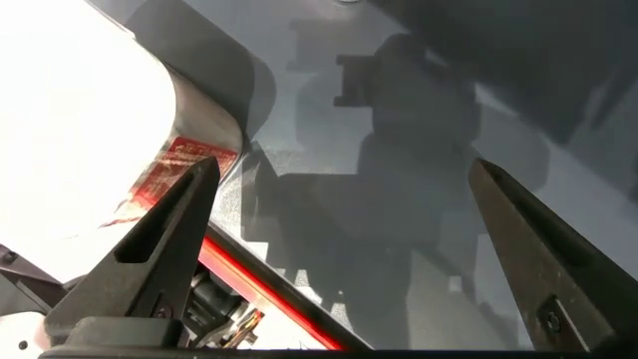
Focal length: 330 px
Compute the depth of point column 90, row 194 in camera coordinates.
a) 4 inches b) 2 inches
-> a) 4 inches
Hey, which is nearer the camera, point column 493, row 142 or point column 94, row 42?
a) point column 493, row 142 b) point column 94, row 42
-> b) point column 94, row 42
i need the depth for point column 105, row 127
a) 9 inches b) 6 inches c) 14 inches d) 4 inches
-> d) 4 inches
I want to know how far point column 67, row 110 is from the camera.
a) 9 inches b) 6 inches c) 4 inches d) 3 inches
-> c) 4 inches
Give me the range from the camera to point column 205, row 47.
a) 11 inches b) 7 inches
-> b) 7 inches
Guess how far point column 121, row 81 is from the lens.
a) 4 inches b) 2 inches c) 11 inches d) 6 inches
-> a) 4 inches
What is the true 3D distance from point column 90, row 194 to point column 94, row 42?
a) 2 inches b) 5 inches c) 3 inches d) 9 inches
-> a) 2 inches
